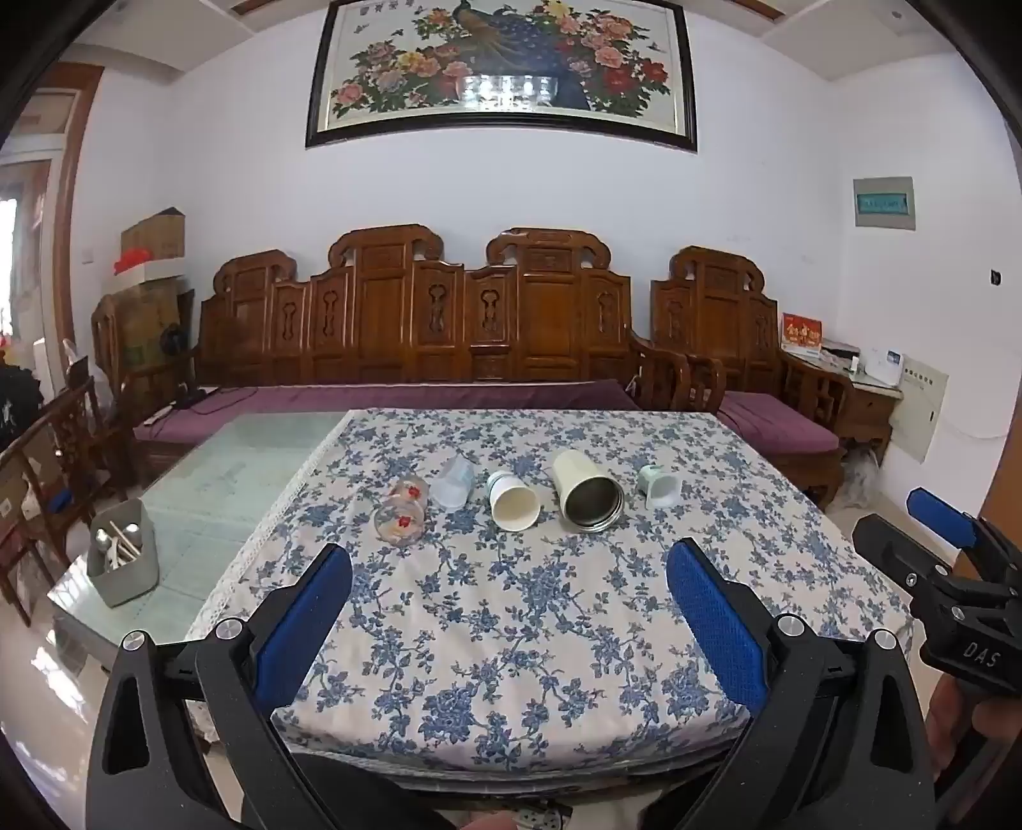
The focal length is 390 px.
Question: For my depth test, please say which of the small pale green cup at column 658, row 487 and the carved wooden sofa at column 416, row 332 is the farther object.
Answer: the carved wooden sofa

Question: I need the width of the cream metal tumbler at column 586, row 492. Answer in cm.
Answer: 8.5 cm

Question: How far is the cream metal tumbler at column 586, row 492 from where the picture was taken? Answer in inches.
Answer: 21.6 in

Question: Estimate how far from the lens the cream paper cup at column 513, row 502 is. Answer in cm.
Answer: 54.9 cm

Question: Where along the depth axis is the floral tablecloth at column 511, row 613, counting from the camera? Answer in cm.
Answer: 41.4 cm

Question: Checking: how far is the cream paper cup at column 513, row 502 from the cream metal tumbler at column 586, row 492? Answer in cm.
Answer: 10.5 cm

